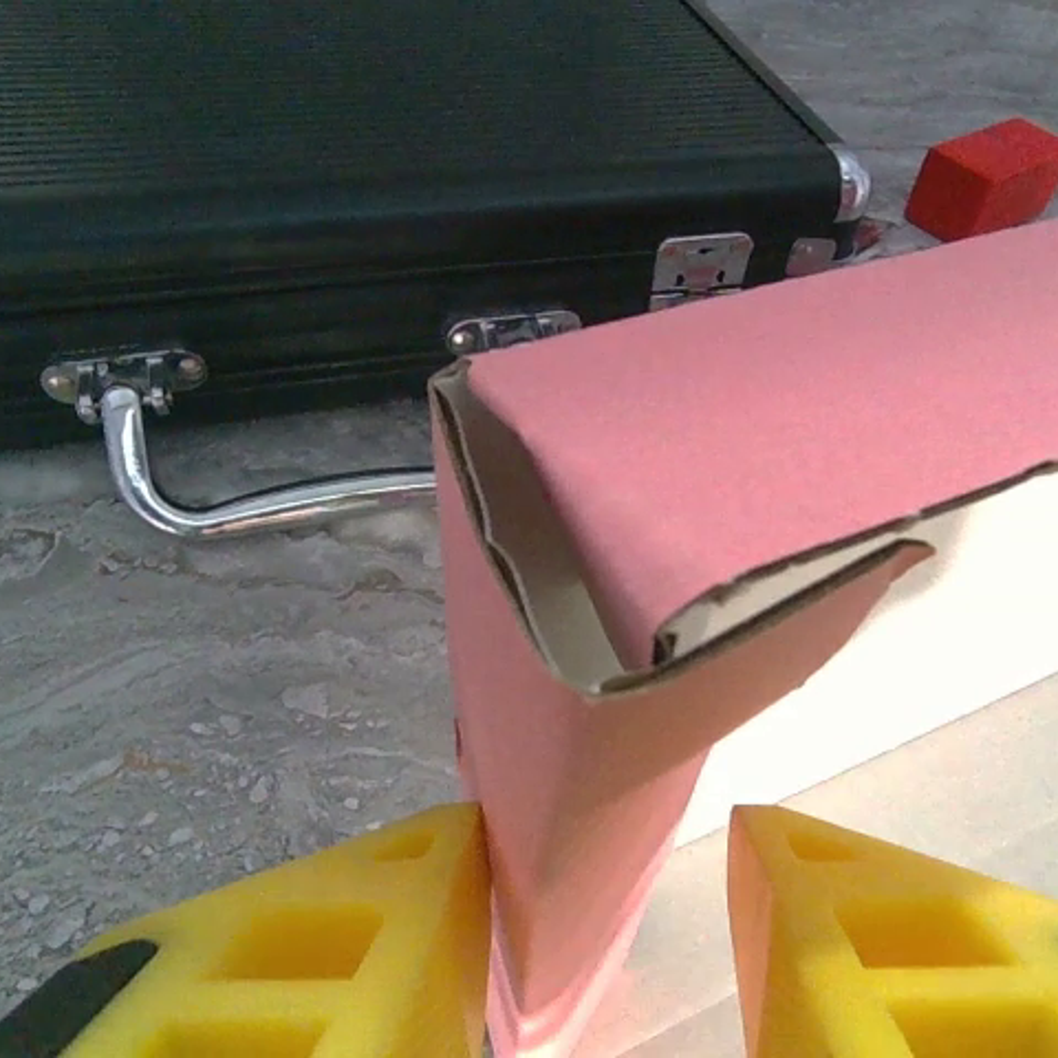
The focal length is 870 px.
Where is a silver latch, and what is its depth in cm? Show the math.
Position in the image: (697, 265)
Endpoints: (655, 276), (750, 257)
Span in pixels = √((750 − 655)² + (276 − 257)²) = 97 px
Real span ≈ 2.7 cm
Depth = focal length × real span / span in pixels = 870 × 2.7 / 97 = 24.2 cm
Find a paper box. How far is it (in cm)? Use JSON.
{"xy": [686, 494], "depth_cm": 5.8}
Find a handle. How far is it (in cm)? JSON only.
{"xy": [329, 497], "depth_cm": 20.9}
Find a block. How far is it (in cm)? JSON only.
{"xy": [986, 181], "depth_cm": 31.4}
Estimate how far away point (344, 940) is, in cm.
7.2
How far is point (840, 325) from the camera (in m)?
0.070
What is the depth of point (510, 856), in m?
0.080
